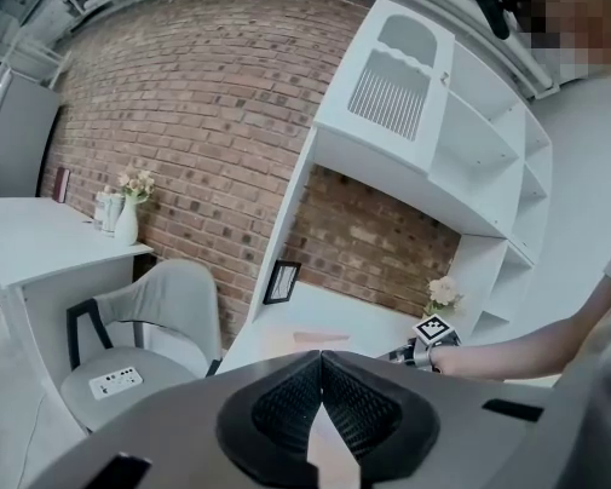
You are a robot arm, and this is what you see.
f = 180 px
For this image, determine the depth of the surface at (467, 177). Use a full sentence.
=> The camera is separated from the surface at (467, 177) by 0.624 m.
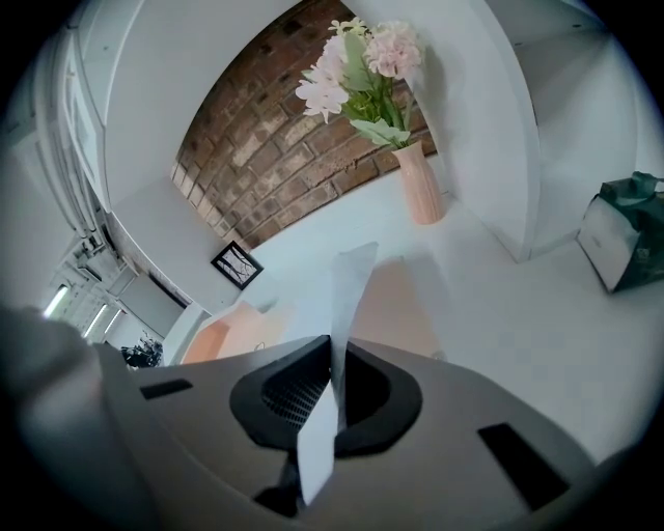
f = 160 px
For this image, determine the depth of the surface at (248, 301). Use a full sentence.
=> The camera is separated from the surface at (248, 301) by 0.433 m.
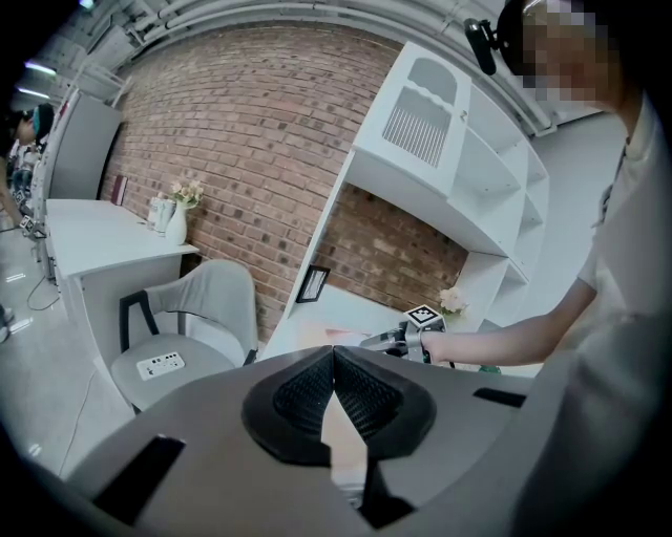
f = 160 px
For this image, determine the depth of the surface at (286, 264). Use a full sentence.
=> The camera is separated from the surface at (286, 264) by 0.721 m.
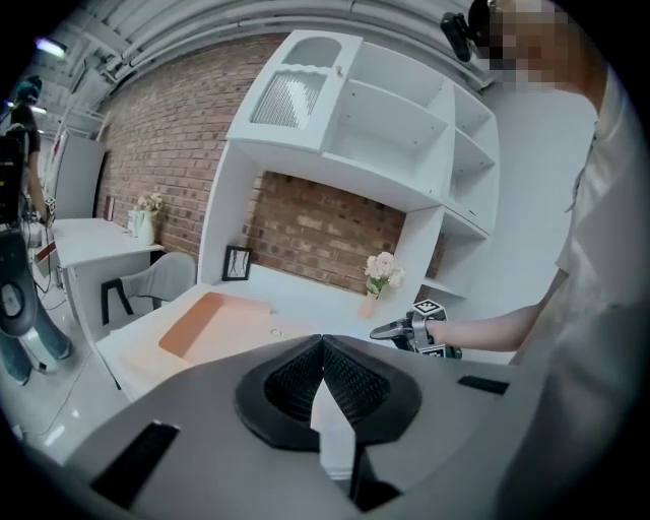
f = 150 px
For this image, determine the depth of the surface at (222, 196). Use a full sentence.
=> The camera is separated from the surface at (222, 196) by 0.441 m.
